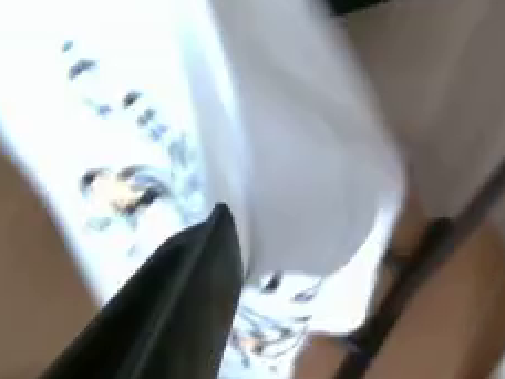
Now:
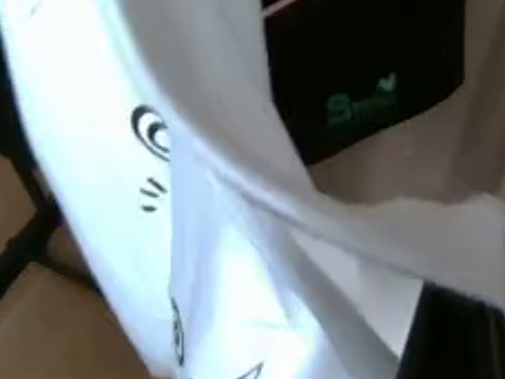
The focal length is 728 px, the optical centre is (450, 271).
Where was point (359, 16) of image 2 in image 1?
out of view
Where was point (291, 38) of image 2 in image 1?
out of view
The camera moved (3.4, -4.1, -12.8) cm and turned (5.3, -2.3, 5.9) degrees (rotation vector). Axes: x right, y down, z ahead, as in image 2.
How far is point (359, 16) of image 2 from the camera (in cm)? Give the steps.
Match in image 1: out of view, so can't triangulate
Depth by eye ≈ 70.1 cm
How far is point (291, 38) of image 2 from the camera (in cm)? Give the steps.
Match in image 1: out of view, so can't triangulate
Depth by eye ≈ 68.2 cm
